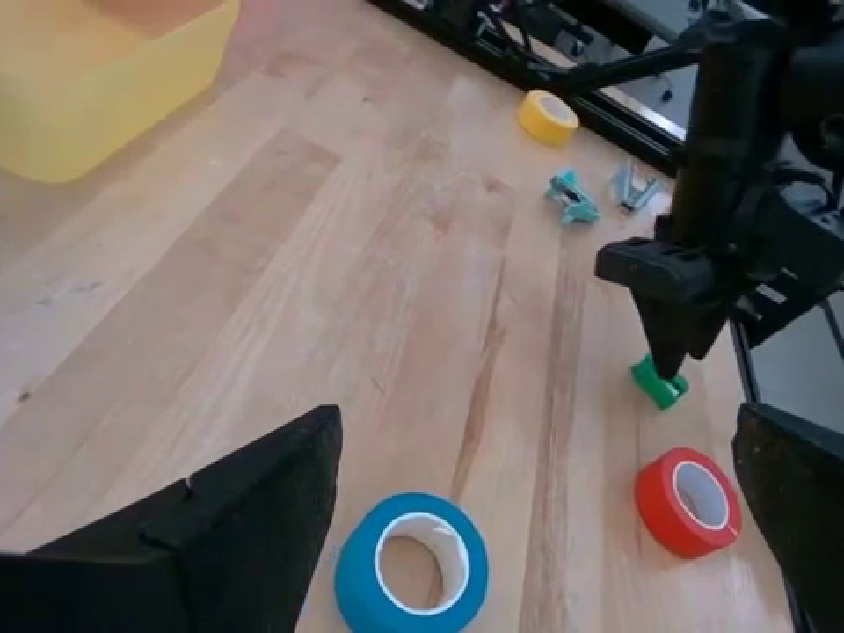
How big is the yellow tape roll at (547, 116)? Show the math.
True size ≈ 5.9 cm
Edges: (524, 102), (572, 135)
Size in the image = √((572 - 524)² + (135 - 102)²) = 58 px
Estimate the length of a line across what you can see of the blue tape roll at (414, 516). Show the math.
True size ≈ 6.3 cm
Edges: (338, 562), (487, 562)
Size in the image = 487 - 338 = 149 px
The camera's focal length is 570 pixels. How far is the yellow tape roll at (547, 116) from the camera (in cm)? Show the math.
Depth = focal length · true size / size in the image = 570 · 5.9 / 58 = 58.0 cm
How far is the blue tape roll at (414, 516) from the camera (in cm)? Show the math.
Depth = focal length · true size / size in the image = 570 · 6.3 / 149 = 24.1 cm
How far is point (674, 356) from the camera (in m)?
0.366
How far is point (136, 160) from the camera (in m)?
0.330
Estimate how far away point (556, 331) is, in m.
0.408
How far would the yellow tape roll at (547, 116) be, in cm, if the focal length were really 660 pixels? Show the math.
Depth = focal length · true size / size in the image = 660 · 5.9 / 58 = 67.1 cm
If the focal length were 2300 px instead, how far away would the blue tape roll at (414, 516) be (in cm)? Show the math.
Depth = focal length · true size / size in the image = 2300 · 6.3 / 149 = 97.2 cm
